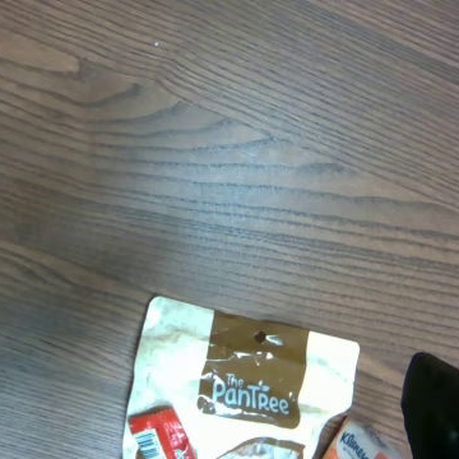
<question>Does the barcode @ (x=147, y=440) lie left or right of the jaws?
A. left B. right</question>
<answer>A</answer>
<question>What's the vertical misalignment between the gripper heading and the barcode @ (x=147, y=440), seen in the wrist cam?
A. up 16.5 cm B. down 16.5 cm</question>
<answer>B</answer>
